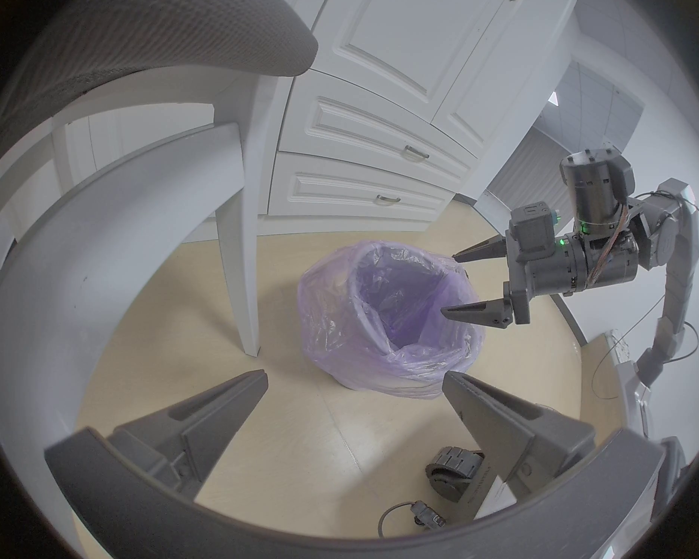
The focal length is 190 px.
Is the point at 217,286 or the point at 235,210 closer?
the point at 235,210

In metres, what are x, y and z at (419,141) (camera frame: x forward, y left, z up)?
(0.486, -0.209, 0.415)

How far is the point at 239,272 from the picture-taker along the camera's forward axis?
165 millimetres

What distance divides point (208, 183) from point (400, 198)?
2.302ft

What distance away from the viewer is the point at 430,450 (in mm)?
330

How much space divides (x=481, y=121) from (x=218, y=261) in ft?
3.174

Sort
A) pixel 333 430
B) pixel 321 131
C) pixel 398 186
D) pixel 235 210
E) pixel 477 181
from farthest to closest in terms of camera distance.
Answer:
pixel 477 181 > pixel 398 186 > pixel 321 131 > pixel 333 430 > pixel 235 210

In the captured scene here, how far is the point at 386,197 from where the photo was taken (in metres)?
0.638

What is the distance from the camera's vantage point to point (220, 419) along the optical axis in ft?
0.177

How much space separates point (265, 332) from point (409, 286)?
1.038ft

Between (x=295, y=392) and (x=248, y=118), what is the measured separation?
0.402m

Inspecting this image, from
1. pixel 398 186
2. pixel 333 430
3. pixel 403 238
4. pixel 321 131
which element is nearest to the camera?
pixel 333 430

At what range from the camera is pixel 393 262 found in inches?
13.50

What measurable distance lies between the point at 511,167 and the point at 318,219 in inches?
249.43

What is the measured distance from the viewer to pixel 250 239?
15.2cm

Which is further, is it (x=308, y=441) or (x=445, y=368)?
(x=308, y=441)

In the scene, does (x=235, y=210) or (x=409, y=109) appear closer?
(x=235, y=210)

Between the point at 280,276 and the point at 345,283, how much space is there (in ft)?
1.021

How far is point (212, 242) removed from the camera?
473 mm

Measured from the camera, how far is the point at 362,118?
37.7 centimetres

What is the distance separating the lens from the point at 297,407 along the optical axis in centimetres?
32.0

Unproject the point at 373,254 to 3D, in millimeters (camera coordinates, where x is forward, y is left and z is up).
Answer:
(306, -39, 40)

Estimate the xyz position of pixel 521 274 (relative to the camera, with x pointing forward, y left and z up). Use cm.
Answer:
(14.3, -15.9, 0.5)
